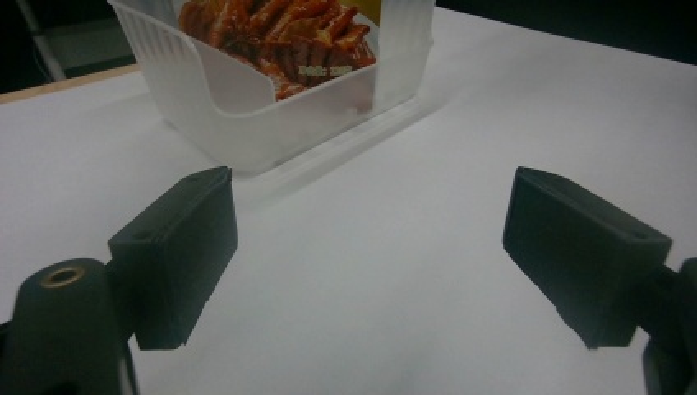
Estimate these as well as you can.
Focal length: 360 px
Query: what is distance of the bin seen at column 272, row 116 to the camera
(Use "None" if it's out of view.)
Result: 226 mm
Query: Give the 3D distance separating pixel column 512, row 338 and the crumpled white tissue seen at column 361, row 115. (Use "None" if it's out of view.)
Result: None
